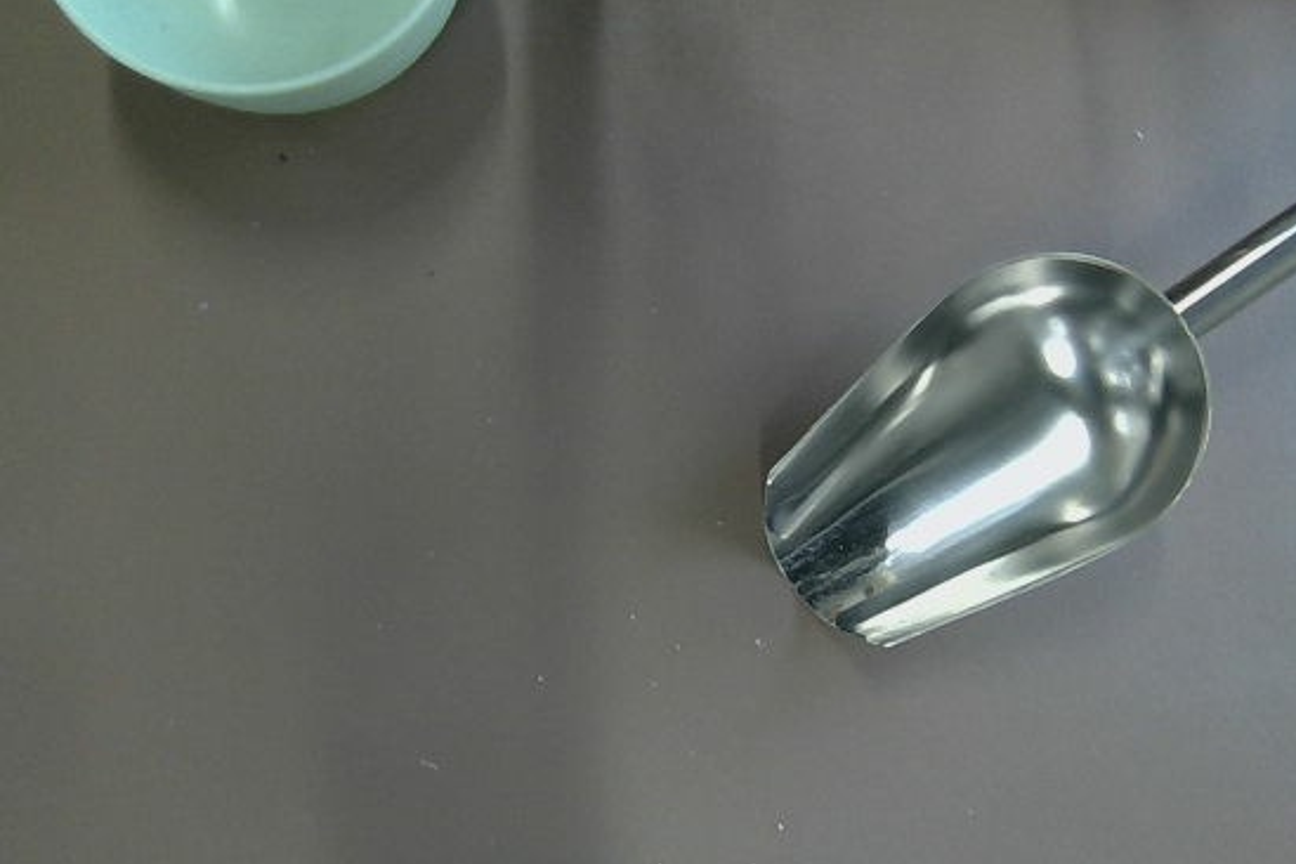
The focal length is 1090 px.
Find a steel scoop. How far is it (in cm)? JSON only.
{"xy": [992, 442], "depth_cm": 35.7}
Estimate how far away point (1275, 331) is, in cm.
38.5
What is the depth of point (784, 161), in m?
0.382
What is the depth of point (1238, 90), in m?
0.389
